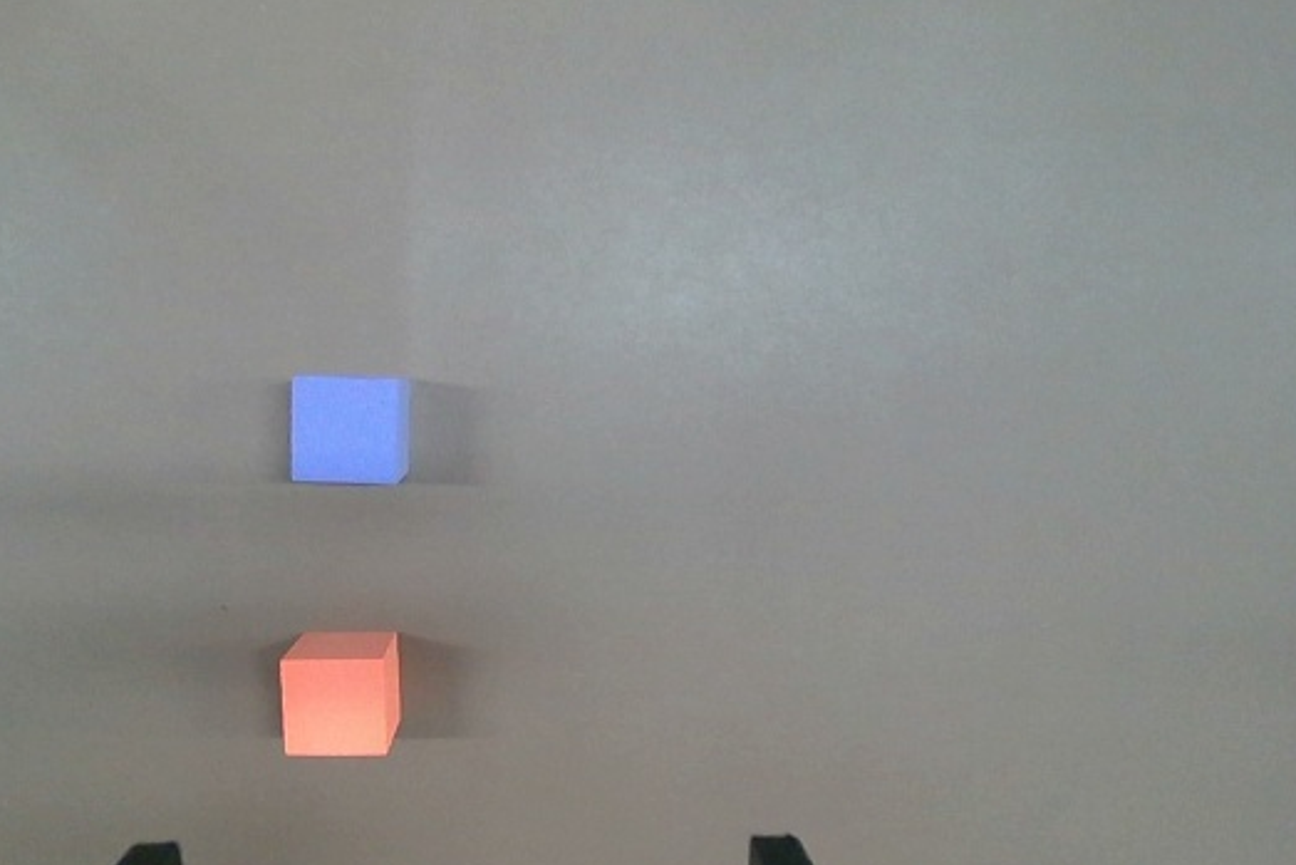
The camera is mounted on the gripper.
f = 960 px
> For a two-finger grasp, how wide is the orange block @ (x=340, y=675)?
68 mm.
> Tell me the width of the blue block @ (x=353, y=422) in the real world.
64 mm.
> If you stretched a string from the orange block @ (x=340, y=675) straight to the blue block @ (x=353, y=422), how long would it be?
151 mm.
